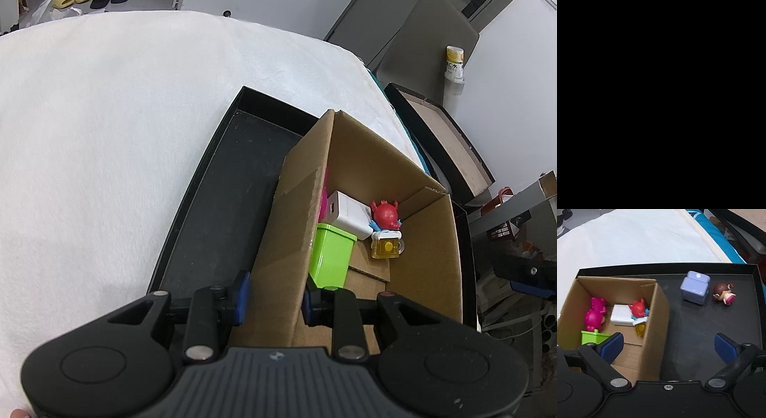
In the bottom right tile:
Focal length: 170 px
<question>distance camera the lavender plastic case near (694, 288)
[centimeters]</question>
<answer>27.6 centimeters</answer>
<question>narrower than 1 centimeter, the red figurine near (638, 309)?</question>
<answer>no</answer>
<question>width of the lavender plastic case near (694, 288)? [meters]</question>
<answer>0.045 meters</answer>
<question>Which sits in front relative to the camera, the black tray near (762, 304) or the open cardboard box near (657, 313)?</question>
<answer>the open cardboard box</answer>
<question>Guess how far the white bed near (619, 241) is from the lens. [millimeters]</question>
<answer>437 millimeters</answer>
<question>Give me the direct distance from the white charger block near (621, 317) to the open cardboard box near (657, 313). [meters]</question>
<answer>0.091 meters</answer>
